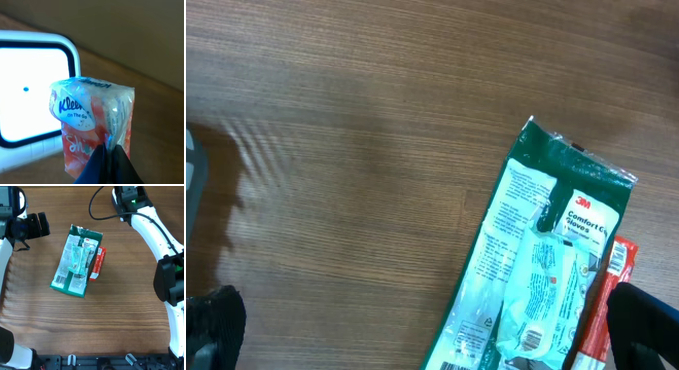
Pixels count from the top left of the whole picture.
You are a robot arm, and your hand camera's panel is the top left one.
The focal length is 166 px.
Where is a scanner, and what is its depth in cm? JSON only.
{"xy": [24, 66], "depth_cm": 13.1}
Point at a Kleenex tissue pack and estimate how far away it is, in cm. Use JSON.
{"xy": [93, 127], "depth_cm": 9.9}
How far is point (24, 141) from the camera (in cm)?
13.7
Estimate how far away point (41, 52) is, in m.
0.139
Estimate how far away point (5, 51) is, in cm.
12.4
